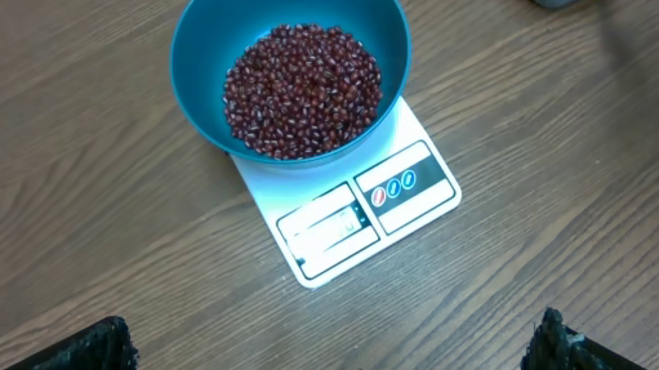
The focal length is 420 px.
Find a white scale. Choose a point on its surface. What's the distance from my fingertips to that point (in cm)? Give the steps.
Where the fingertips would meet: pixel (334, 343), depth ≈ 9.5 cm
White scale: pixel (341, 206), depth ≈ 34.2 cm
Ahead = object depth − fingertip depth = 34.2 − 9.5 = 24.7 cm
Right of the fingertips ≈ 0.3 cm
Down from the fingertips ≈ -2.4 cm
Total distance = √(ahead² + right² + down²) = √(24.7² + 0.3² + (-2.4)²) = 24.8 cm
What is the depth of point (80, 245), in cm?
36.4
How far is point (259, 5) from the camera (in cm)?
33.9
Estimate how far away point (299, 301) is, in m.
0.343
